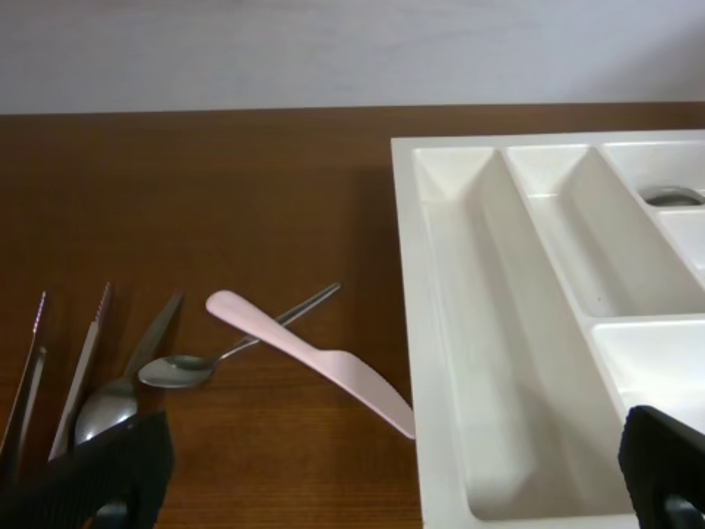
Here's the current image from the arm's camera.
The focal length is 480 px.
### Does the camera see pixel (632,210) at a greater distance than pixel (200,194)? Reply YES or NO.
NO

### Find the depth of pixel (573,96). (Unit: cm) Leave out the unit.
58

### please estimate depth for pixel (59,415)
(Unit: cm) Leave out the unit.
29

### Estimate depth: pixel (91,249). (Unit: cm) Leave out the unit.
41

